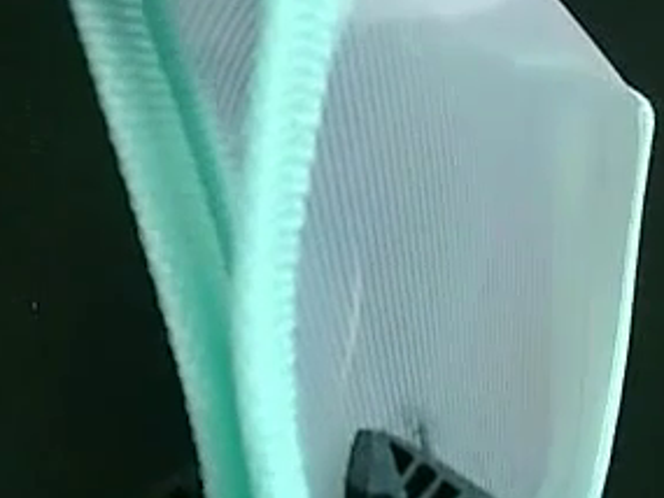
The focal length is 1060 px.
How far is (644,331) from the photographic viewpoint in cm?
31.7

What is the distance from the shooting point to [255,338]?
102 mm

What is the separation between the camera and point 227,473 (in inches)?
4.16

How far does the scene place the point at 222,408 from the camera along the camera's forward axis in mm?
108

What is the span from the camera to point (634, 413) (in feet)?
1.01

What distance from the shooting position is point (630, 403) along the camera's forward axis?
1.013 feet
